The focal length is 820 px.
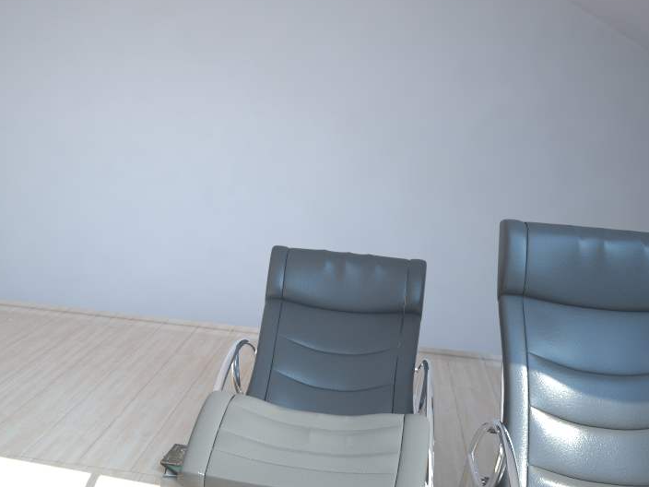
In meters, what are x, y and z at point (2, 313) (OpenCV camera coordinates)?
(-2.29, 0.50, 5.69)

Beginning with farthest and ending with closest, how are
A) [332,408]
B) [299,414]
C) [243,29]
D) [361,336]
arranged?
[243,29] > [361,336] > [332,408] > [299,414]

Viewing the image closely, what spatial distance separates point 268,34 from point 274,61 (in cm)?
18

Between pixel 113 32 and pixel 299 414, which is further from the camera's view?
pixel 113 32

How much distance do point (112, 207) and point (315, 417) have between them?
3588 millimetres

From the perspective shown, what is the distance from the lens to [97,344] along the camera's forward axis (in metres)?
5.20

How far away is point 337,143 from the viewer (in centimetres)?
550

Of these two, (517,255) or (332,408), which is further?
(332,408)

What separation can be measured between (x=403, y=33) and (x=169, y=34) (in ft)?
5.12

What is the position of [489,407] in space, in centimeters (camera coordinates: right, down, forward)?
(94, 94, 474)

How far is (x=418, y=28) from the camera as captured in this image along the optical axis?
534 cm

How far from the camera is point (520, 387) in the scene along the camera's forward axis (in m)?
2.93

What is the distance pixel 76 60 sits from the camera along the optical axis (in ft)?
18.2

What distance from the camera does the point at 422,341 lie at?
18.6 feet

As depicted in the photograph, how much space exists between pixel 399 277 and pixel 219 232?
218cm

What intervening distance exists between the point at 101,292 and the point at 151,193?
0.83m

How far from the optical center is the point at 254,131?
5.53 m

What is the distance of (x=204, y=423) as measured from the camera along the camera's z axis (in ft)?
7.64

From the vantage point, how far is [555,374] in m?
2.98

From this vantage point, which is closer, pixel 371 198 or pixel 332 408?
pixel 332 408

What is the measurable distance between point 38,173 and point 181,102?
1168 millimetres

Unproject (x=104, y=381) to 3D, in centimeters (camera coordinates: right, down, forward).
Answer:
(-125, 78, 456)

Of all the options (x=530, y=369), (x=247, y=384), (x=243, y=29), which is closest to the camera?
(x=530, y=369)
